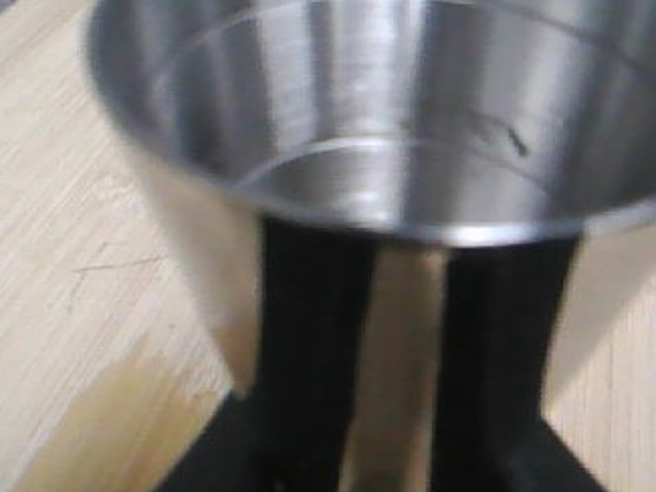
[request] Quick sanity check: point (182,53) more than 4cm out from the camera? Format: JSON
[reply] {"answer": true}
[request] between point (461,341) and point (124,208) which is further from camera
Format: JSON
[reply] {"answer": "point (124,208)"}
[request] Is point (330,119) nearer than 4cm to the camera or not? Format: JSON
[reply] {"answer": false}
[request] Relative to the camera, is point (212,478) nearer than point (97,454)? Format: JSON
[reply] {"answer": true}
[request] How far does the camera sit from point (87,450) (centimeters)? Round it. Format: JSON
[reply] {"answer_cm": 18}
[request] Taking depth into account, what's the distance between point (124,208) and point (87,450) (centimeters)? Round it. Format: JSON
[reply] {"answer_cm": 6}
